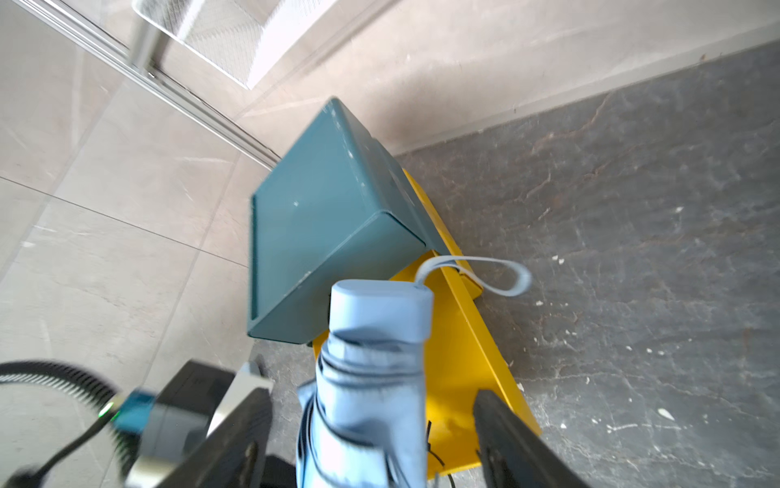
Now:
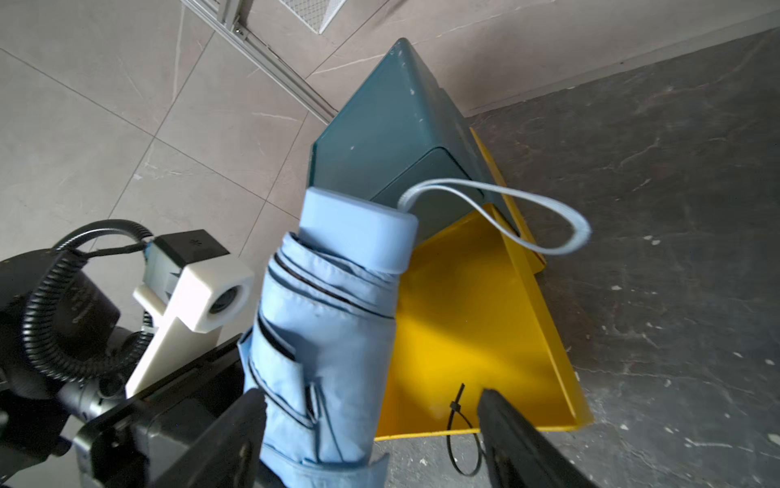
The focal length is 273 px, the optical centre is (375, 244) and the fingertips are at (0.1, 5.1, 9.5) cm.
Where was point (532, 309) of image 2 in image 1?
[475, 336]
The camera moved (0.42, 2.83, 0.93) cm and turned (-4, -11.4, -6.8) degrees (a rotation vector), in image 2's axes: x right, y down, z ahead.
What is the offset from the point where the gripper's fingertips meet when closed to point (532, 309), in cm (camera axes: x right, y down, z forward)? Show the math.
Same point in image 1: (475, 336)
Lens distortion: small, but non-square pixels can throw off triangulation
Estimated depth ≈ 19.4 cm
Right of the camera ≈ 11.2 cm
Down from the camera ≈ 4.3 cm
From the fingertips = (right, down, depth) − fingertips = (11.2, 4.3, 19.4) − (0.1, 5.1, 9.5) = (11.1, -0.8, 9.9) cm
Between the fingers? no
